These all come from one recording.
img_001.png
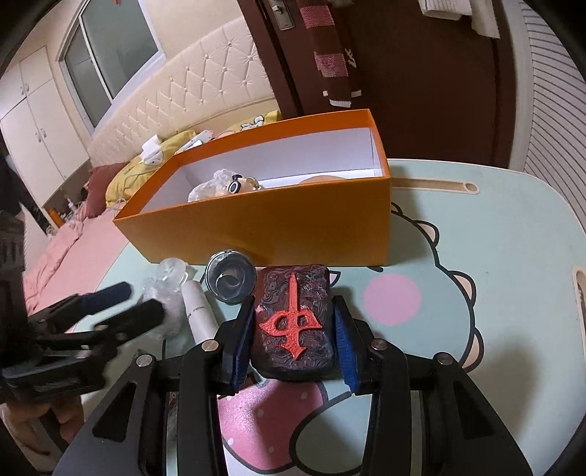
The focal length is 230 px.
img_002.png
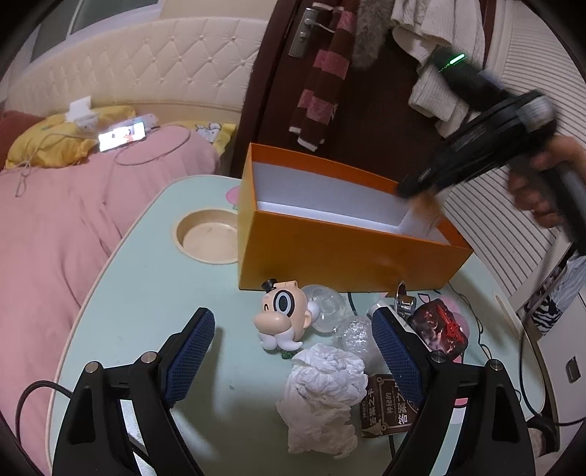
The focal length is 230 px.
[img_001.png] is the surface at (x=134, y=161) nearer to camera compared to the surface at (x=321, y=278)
No
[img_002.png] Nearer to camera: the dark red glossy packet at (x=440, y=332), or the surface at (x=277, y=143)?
The dark red glossy packet at (x=440, y=332)
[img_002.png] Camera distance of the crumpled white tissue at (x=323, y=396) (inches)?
3.6 inches
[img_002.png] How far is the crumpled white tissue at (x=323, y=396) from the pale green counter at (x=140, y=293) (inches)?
5.1 inches
